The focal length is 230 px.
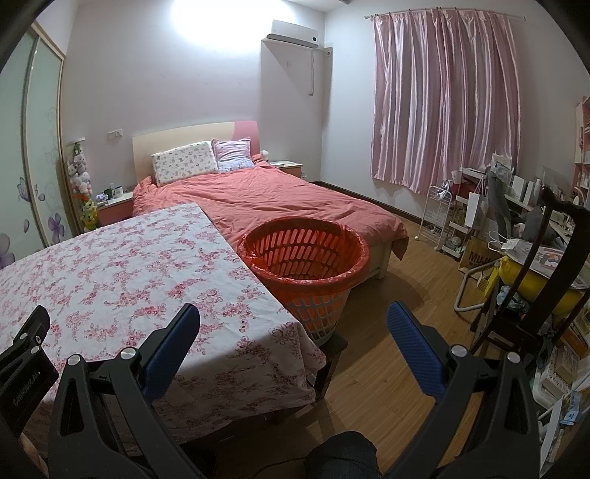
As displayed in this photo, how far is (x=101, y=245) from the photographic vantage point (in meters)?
0.422

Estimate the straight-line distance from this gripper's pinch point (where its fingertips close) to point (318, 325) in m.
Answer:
0.354

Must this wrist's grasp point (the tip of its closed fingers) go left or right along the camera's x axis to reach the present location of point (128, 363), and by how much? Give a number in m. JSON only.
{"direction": "left", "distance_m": 0.059}

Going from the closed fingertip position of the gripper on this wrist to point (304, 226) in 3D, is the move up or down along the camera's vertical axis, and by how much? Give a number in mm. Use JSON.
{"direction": "up", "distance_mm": 71}

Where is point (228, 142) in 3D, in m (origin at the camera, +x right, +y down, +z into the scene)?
(-0.751, -1.083, 2.277)

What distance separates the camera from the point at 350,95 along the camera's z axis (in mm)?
2534

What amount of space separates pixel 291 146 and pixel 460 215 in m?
2.272

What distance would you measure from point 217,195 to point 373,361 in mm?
1431

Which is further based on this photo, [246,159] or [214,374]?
[246,159]

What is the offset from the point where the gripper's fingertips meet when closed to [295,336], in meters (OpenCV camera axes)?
(-0.002, 0.087, 0.143)

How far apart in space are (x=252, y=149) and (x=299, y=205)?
1540 millimetres

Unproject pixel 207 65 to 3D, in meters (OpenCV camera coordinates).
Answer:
(-0.975, -1.939, 1.816)

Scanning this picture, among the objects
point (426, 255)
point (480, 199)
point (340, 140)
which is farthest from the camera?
point (340, 140)

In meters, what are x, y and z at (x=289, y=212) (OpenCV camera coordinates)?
(-0.036, -0.161, 1.296)

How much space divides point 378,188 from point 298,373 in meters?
2.771

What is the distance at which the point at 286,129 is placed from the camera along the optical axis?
9.113ft

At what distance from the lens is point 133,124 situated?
165.0 cm

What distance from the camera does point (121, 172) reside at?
1.771 meters

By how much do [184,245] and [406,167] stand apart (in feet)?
8.028

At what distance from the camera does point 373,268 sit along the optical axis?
1384 millimetres

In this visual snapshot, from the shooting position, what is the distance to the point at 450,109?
154.8 centimetres

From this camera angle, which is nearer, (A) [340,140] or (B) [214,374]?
(B) [214,374]

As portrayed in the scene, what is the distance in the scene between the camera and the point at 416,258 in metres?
1.698

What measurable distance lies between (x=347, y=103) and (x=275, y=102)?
0.969 m

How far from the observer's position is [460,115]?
152.2 cm

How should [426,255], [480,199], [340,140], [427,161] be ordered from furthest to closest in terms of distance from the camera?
[340,140], [427,161], [426,255], [480,199]
